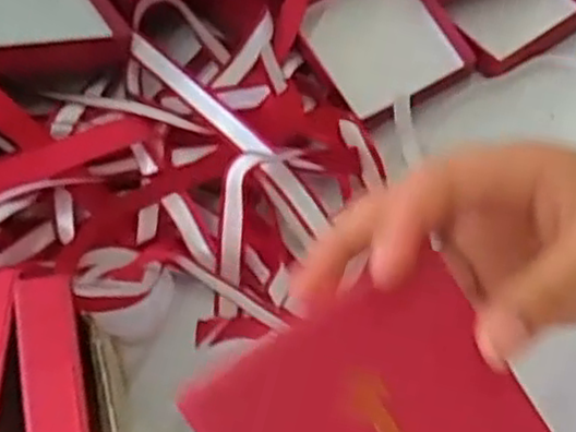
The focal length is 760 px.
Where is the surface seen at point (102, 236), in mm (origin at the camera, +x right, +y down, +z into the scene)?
(-101, 13, 447)

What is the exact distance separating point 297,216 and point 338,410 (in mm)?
191

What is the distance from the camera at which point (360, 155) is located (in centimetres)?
44.8

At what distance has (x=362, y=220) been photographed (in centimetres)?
25.2

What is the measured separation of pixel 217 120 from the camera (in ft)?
1.431

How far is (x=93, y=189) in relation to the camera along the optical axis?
0.441 metres

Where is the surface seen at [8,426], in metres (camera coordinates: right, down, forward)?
(-0.107, 0.083, 0.306)

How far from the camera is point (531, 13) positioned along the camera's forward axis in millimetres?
554

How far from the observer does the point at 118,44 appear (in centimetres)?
48.0

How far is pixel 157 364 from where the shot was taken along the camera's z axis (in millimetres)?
421

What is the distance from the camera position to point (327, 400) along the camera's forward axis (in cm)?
22.1

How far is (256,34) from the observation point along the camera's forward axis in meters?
0.493

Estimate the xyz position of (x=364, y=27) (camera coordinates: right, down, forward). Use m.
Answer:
(0.053, -0.119, 0.503)
